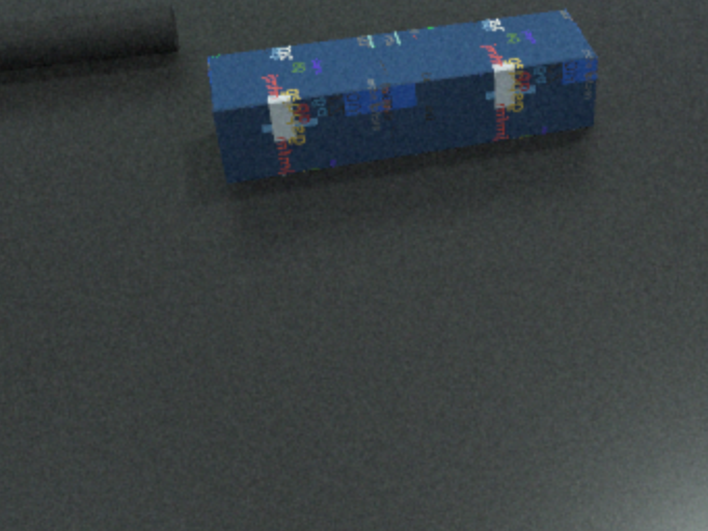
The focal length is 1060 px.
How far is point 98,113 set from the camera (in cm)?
53.2

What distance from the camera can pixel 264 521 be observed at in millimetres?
344

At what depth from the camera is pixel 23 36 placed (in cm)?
55.0

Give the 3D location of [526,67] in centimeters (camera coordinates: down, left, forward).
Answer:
(-8.8, -7.6, 46.1)

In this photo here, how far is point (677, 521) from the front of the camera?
325 millimetres

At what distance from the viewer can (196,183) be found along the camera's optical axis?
481 mm

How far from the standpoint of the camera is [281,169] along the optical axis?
0.48 metres

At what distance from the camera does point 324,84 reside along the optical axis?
46.1 centimetres

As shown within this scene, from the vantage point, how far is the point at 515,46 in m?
0.47

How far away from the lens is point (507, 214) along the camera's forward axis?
1.459 feet
